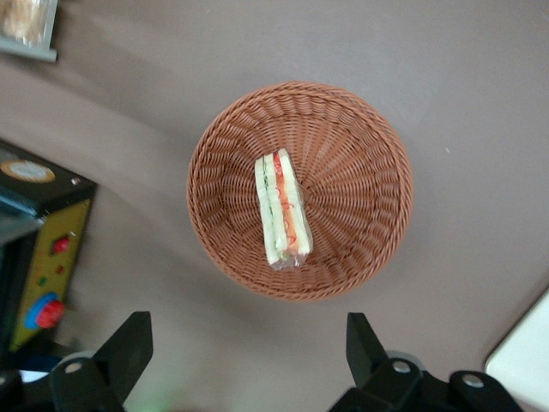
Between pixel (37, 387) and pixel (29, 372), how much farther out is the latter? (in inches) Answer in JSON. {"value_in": 16.5}
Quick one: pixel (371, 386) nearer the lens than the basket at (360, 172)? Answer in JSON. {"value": true}
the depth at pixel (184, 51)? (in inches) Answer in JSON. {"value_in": 17.6}
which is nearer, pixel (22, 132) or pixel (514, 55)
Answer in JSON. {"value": "pixel (514, 55)"}
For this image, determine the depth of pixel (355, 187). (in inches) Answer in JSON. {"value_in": 18.3}
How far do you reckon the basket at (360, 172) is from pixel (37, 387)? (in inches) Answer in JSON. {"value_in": 16.5}
